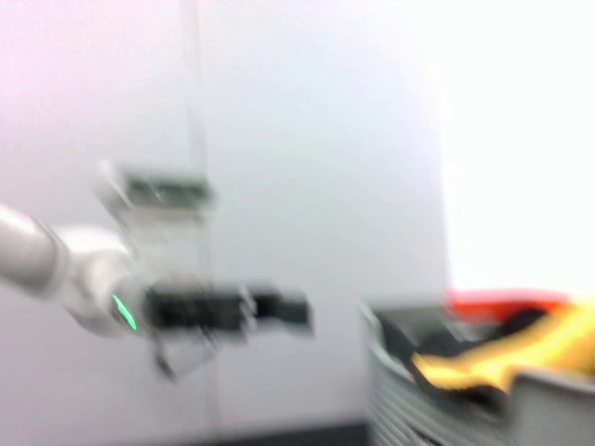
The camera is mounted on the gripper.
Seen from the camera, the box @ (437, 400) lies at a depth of 45.6 centimeters.
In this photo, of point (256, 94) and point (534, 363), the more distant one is point (256, 94).
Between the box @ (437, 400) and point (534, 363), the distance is 10.1 centimeters.
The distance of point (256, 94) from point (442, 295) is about 42.6 centimeters.
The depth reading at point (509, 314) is 67.1 centimeters.
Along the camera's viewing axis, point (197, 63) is 78.4 centimeters out.
